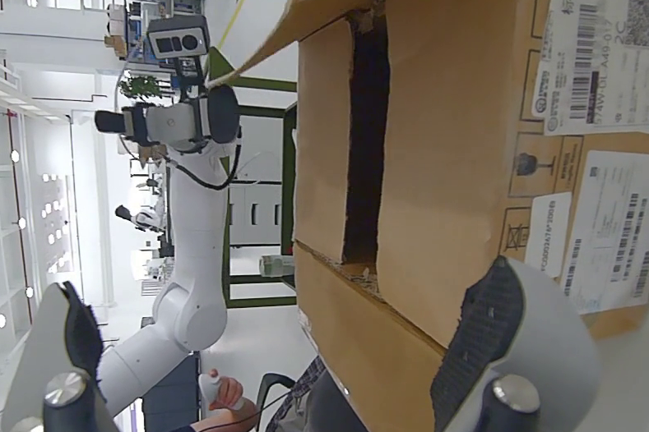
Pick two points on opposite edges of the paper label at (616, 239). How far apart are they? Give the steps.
Physical size ≈ 9.8 cm
Endpoints: (601, 310), (636, 154)
Size in pixels = √((636 - 601)² + (310 - 154)²) = 160 px
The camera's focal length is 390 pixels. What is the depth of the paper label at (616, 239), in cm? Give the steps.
Distance = focal length · physical size / size in pixels = 390 · 9.8 / 160 = 23.9 cm
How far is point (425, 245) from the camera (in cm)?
26.4
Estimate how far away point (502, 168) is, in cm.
19.4
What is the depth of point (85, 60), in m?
5.762
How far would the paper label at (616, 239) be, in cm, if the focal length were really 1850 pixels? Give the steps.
Distance = focal length · physical size / size in pixels = 1850 · 9.8 / 160 = 113.3 cm
